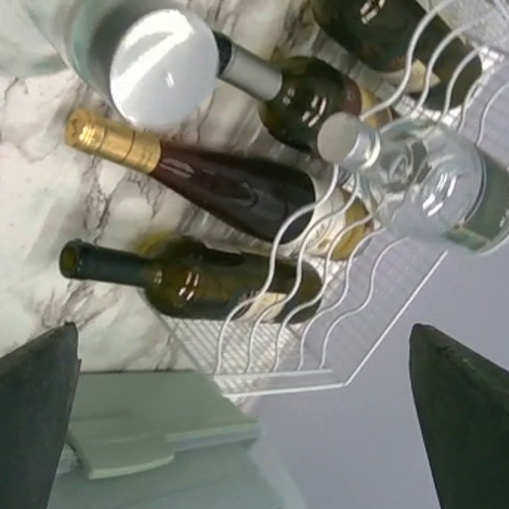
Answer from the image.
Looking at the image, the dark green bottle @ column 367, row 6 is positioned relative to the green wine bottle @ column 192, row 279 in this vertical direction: up.
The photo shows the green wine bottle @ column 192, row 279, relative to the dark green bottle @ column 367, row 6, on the left.
